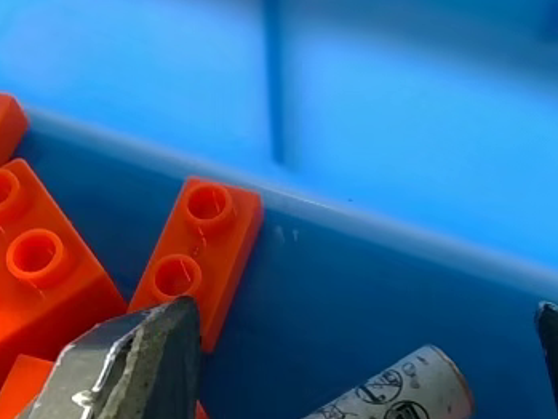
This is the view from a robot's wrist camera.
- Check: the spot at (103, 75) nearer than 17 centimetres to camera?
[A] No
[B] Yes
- B
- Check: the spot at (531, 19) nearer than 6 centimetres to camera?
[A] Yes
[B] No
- B
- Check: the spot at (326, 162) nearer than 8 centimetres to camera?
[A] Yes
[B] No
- B
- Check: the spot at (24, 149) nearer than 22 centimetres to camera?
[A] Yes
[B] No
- A
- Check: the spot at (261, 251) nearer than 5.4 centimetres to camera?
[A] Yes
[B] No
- B
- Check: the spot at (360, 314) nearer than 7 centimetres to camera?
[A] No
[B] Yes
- A
